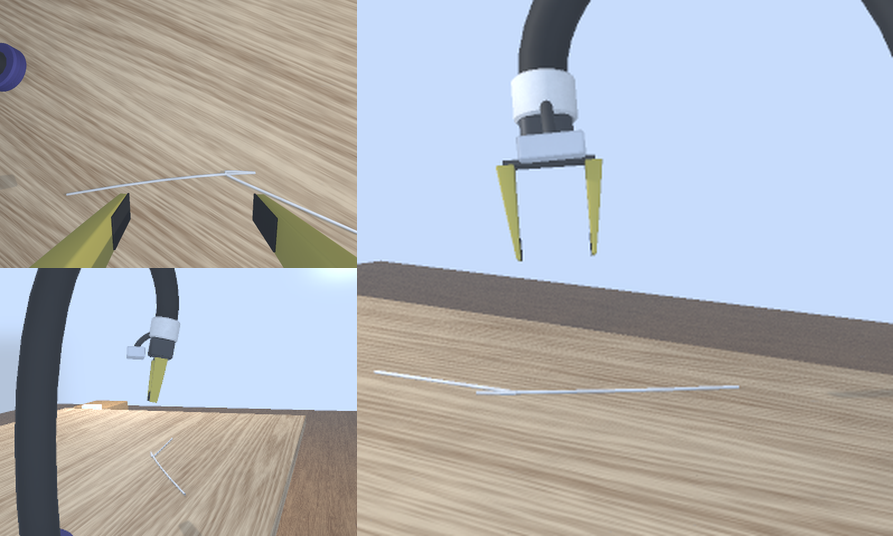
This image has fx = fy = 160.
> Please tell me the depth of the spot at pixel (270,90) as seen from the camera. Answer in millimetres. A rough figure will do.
247 mm
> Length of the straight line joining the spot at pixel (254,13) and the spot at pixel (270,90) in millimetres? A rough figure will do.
132 mm
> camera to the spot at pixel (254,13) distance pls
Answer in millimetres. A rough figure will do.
264 mm
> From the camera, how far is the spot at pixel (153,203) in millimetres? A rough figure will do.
253 mm
